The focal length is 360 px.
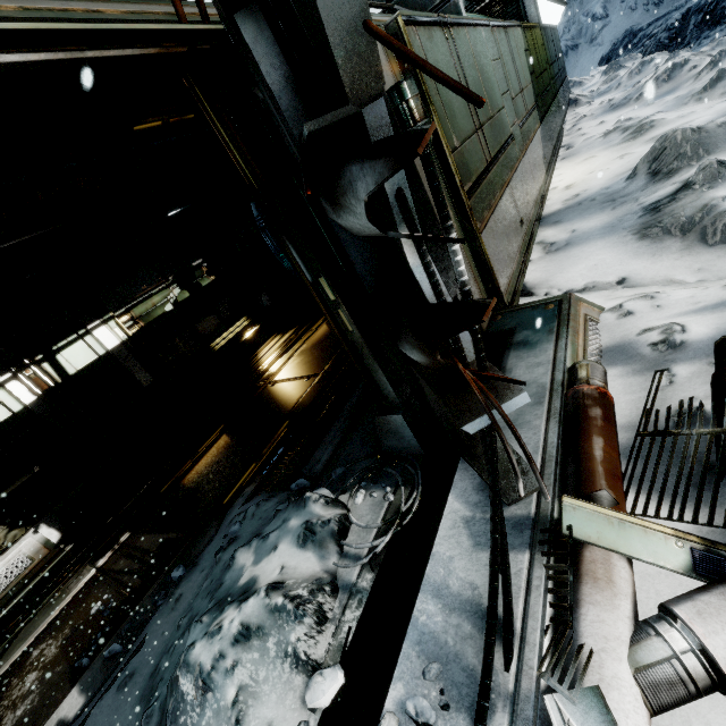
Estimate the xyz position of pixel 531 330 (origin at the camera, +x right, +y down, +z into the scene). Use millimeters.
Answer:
(1550, -297, 3340)

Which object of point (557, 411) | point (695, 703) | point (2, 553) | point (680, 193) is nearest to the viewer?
point (695, 703)

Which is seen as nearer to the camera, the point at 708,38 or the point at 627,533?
the point at 627,533

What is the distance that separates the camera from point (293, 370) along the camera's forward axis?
270 inches

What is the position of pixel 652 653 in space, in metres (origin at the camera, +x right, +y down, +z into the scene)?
(1.08, 1.09, 1.36)

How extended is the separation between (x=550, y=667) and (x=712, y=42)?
59.0 feet

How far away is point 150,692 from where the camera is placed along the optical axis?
2.57 meters

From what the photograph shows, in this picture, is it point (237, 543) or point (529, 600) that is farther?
point (237, 543)

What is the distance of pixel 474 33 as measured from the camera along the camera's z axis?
14.6 feet

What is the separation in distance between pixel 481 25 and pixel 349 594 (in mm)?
6587

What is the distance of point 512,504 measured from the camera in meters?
2.01

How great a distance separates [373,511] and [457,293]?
6.52ft

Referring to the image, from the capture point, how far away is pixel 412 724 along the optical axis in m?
1.51

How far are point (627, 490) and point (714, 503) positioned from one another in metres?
0.38

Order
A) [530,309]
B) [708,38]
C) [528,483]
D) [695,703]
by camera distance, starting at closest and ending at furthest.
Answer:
1. [695,703]
2. [528,483]
3. [530,309]
4. [708,38]

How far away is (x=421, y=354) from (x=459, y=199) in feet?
7.72

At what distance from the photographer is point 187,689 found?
1965 mm

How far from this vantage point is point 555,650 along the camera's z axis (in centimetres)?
145

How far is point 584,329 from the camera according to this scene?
124 inches

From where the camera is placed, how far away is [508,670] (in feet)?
4.90

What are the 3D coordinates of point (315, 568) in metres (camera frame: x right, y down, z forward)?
(-0.30, 1.30, 2.28)

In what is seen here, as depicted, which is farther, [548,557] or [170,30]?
[548,557]

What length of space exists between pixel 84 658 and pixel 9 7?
4.69 metres
